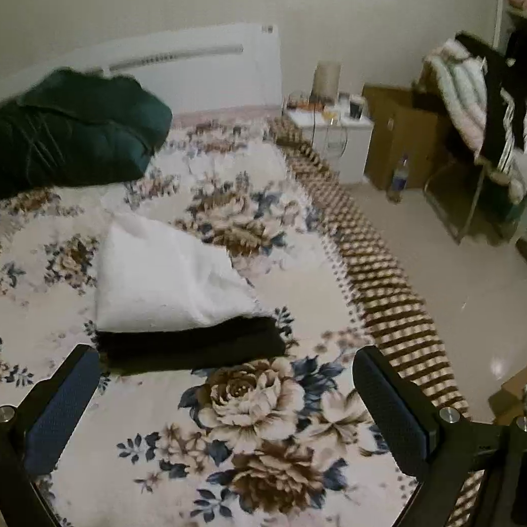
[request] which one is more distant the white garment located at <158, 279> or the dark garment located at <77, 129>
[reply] Of the white garment located at <158, 279> and the dark garment located at <77, 129>, the one sitting further away is the dark garment.
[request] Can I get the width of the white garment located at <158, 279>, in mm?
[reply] In reality, the white garment located at <158, 279> is 284 mm wide.
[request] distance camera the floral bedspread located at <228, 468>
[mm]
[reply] The z-distance from the camera to the floral bedspread located at <228, 468> is 415 mm.
